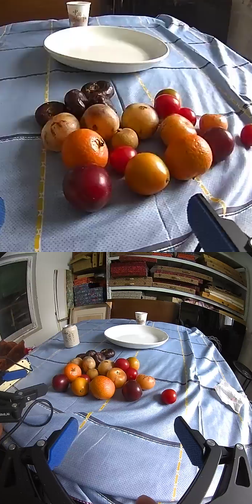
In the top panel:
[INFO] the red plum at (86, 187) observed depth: 16.6 centimeters
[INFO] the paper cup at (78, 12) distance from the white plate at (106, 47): 19.9 centimeters
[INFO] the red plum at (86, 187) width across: 3.8 centimeters
